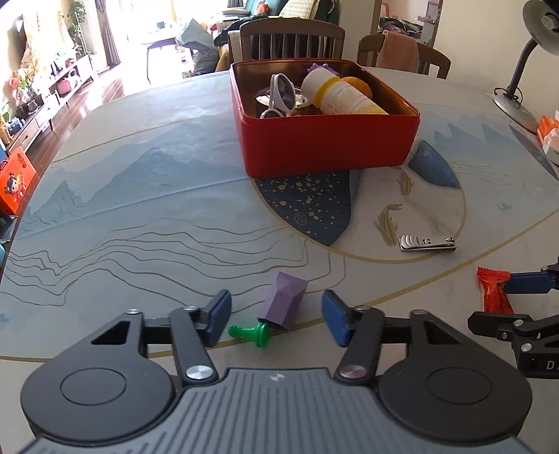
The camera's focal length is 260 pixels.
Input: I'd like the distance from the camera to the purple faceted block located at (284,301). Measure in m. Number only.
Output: 0.157
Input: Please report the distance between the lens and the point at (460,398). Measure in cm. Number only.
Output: 4.1
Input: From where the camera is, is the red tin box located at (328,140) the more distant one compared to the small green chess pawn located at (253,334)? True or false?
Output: True
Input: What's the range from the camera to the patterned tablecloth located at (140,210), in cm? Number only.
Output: 22.0
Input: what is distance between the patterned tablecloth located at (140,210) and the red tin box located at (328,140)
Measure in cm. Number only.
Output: 18.4
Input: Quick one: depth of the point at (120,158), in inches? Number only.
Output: 10.6
